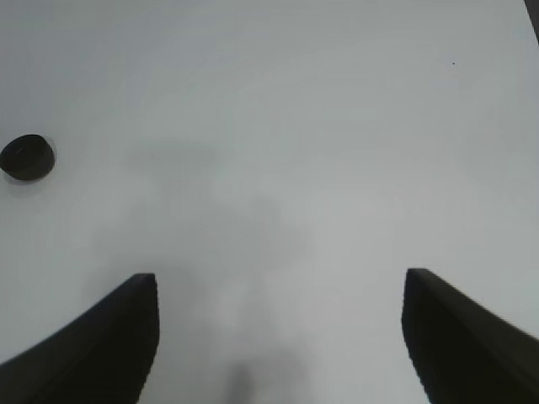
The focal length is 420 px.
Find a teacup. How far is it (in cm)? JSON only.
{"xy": [27, 158], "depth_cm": 39.0}
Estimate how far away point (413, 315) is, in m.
0.090
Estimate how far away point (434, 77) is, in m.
0.463
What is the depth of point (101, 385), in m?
0.067
